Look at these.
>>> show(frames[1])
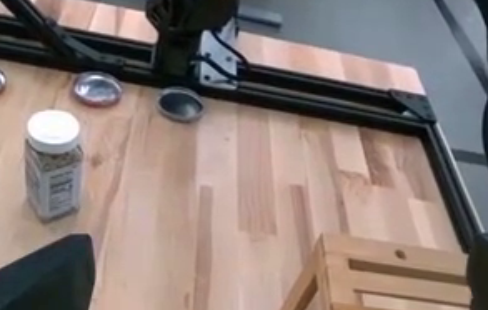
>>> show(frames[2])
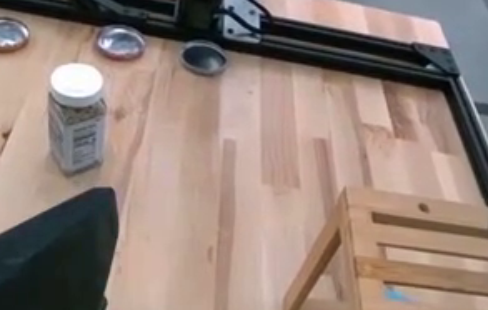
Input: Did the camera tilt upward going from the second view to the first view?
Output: yes
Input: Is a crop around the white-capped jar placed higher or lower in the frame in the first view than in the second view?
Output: lower
